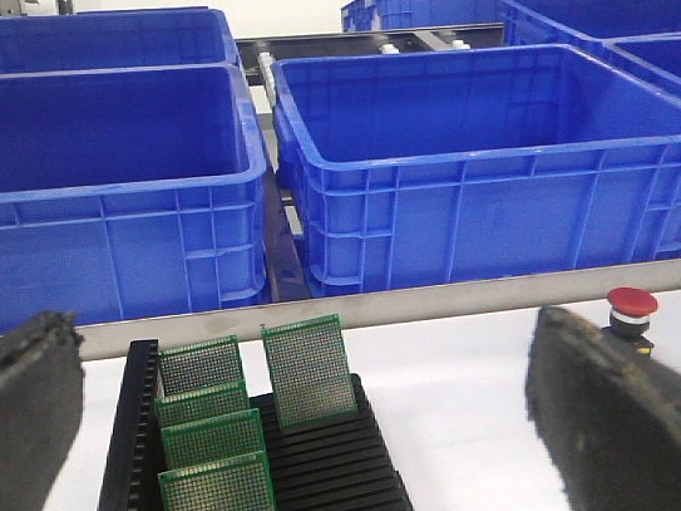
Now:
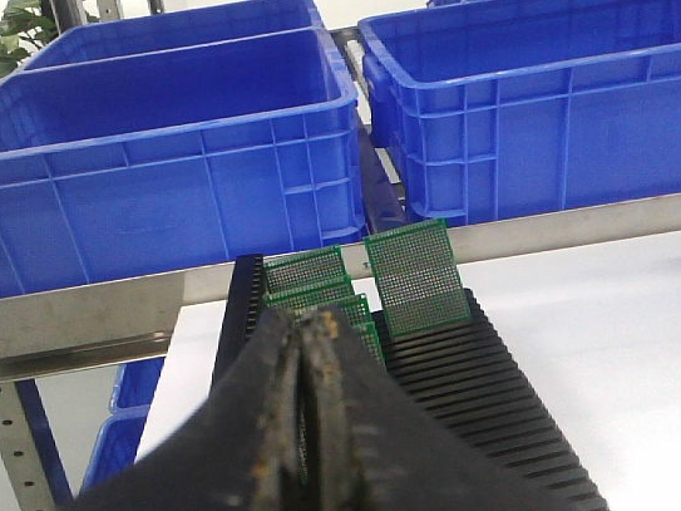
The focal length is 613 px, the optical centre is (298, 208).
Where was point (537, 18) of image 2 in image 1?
[441, 76]
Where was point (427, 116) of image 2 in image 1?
[330, 193]
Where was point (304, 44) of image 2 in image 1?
[215, 82]
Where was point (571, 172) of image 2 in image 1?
[458, 249]
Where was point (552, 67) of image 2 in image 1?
[448, 158]
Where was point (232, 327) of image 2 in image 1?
[120, 443]
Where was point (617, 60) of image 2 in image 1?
[507, 156]
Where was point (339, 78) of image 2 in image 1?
[248, 142]
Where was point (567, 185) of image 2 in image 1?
[454, 260]
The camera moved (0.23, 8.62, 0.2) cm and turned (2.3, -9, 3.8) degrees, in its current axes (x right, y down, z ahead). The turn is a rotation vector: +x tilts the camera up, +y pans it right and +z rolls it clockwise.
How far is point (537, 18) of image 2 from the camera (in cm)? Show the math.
Match in image 1: (441, 76)
Lens distortion: small
With the camera's turn undone = (441, 76) rotated by (-2.3, 9, -3.8) degrees = (537, 83)
Parallax in y = 83 - 18 = 65 px
Pixels from centre = 83 - 208 = -125 px
Depth = (focal length * move down - pixels from centre * move ahead) / parallax = (613 * 8.62 - (-125) * 0.2) / 65 = (5284.06 - (-25)) / 65 = 5309.06 / 65 = 81.7 cm
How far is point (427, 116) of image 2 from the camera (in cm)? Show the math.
Match in image 1: (330, 193)
Lens distortion: small
With the camera's turn undone = (330, 193) rotated by (-2.3, 9, -3.8) degrees = (428, 212)
Parallax in y = 212 - 116 = 96 px
Pixels from centre = 212 - 208 = 4 px
Depth = (focal length * move down - pixels from centre * move ahead) / parallax = (613 * 8.62 - 4 * 0.2) / 96 = (5284.06 - 0.8) / 96 = 5283.26 / 96 = 55.0 cm
